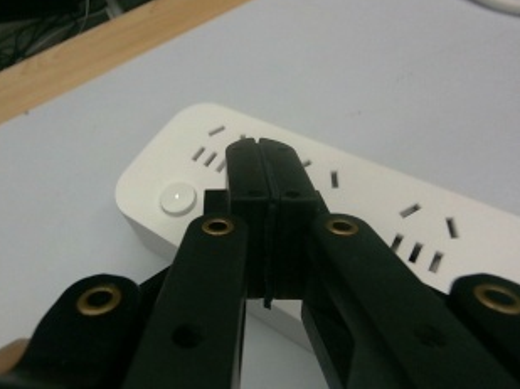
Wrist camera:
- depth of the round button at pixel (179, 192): 15.3 centimeters.
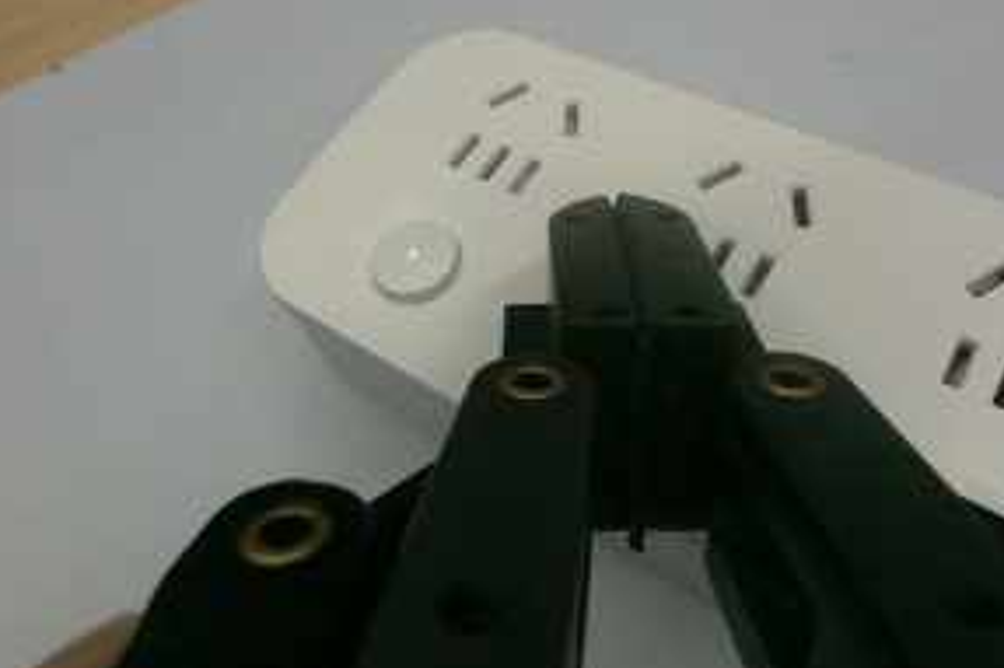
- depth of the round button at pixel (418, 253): 12.8 centimeters.
